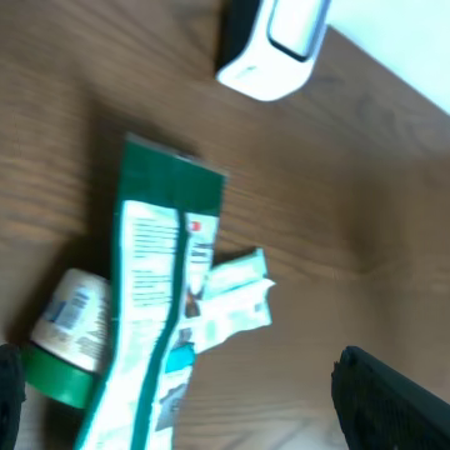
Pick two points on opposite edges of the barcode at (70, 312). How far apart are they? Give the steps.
True size ≈ 2.9 cm
Endpoints: (63, 328), (82, 289)
Size in pixels = sqrt((82 - 63)^2 + (328 - 289)^2) = 43 px
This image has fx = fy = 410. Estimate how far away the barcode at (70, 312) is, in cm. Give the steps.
Distance from the camera = focal length * true size / size in pixels = 410 * 2.9 / 43 = 27.7 cm
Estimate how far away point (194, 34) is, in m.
0.416
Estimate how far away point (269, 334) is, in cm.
47.7
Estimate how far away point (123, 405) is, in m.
0.288
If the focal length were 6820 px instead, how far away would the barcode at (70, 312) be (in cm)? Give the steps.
Distance from the camera = focal length * true size / size in pixels = 6820 * 2.9 / 43 = 460.0 cm
